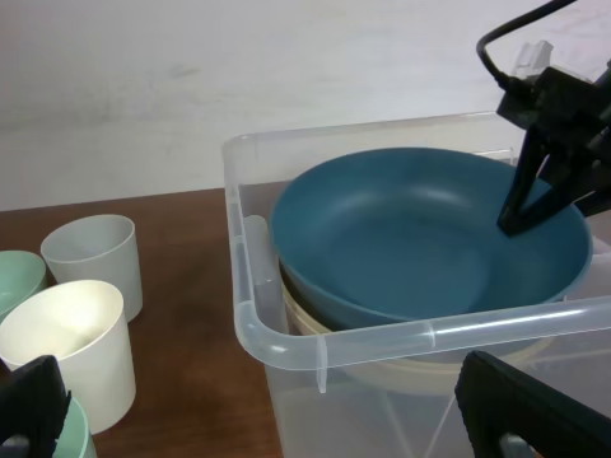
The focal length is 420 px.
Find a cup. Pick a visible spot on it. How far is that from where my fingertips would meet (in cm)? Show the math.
Where the fingertips would meet: pixel (262, 376), depth ≈ 9.5 cm
Cup: pixel (65, 325), depth ≈ 29.2 cm
Forward = object depth - fingertip depth = 29.2 - 9.5 = 19.7 cm
Right of the fingertips ≈ -14.2 cm
Down from the fingertips ≈ 3.4 cm
Straight-line distance = sqrt(forward^2 + right^2 + down^2) = sqrt(19.7^2 + (-14.2)^2 + 3.4^2) = 24.5 cm
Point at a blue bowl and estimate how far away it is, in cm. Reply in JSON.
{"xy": [382, 201], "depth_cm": 33.9}
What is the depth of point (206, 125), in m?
0.574
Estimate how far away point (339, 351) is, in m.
0.150
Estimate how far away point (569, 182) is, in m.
0.260
